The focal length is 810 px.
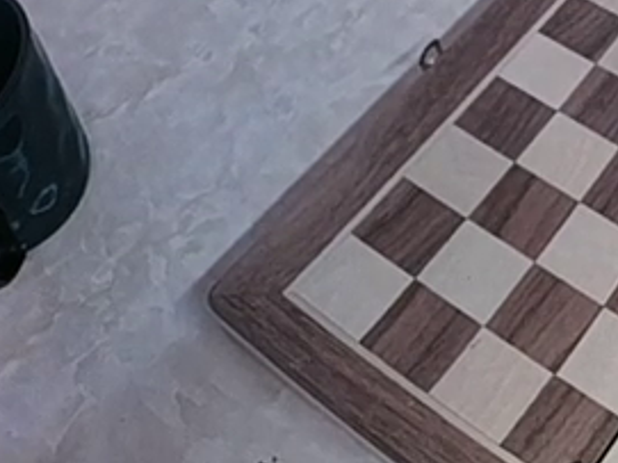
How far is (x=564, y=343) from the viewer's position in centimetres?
26.3

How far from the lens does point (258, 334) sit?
282 millimetres

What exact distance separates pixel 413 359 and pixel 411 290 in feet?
0.083

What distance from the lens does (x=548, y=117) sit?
12.07 inches

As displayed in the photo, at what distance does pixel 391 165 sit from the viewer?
307 millimetres

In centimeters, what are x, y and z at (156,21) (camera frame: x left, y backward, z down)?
(7.9, -39.3, -10.4)

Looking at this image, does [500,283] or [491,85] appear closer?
[500,283]

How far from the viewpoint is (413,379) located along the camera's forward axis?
0.265 metres

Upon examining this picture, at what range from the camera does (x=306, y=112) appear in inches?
13.92

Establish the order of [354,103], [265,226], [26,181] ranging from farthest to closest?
[354,103] → [265,226] → [26,181]

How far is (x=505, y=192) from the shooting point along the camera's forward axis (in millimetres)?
294

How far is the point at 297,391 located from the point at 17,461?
0.114 meters

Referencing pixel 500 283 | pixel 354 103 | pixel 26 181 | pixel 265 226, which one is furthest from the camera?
pixel 354 103

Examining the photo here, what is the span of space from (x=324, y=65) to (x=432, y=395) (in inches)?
6.69

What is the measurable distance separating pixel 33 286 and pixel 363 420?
156mm

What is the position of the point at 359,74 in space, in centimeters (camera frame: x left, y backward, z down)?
(-2.2, -36.0, -7.1)

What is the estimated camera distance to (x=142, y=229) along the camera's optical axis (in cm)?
33.7

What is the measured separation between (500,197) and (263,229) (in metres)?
0.097

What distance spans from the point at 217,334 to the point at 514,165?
0.131 metres

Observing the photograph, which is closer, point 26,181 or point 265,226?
point 26,181

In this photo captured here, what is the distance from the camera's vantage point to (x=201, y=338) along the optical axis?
0.310 meters

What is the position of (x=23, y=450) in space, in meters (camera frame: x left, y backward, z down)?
(0.112, -0.297, 0.087)

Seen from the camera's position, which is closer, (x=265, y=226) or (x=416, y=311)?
(x=416, y=311)
